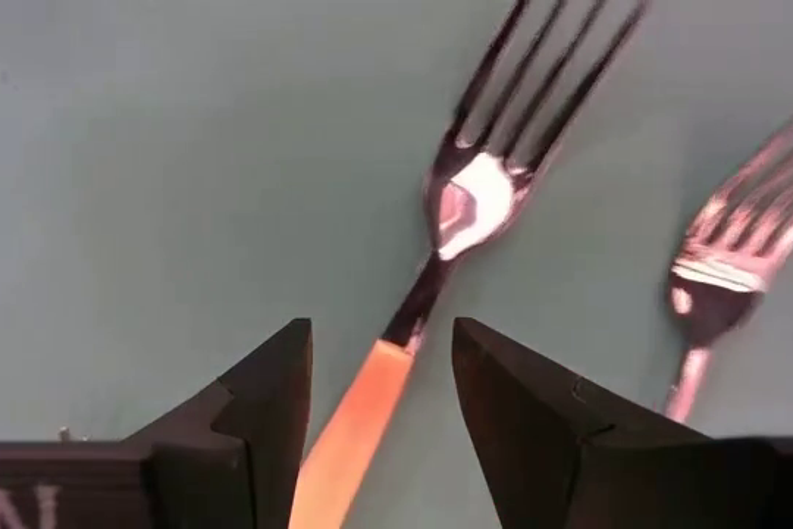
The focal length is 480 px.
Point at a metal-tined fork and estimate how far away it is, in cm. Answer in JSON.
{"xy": [754, 221], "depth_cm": 11.4}
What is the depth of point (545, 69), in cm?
11.3
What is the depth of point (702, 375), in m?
0.126
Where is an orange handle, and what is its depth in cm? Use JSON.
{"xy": [339, 457], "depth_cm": 13.7}
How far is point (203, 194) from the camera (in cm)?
13.4
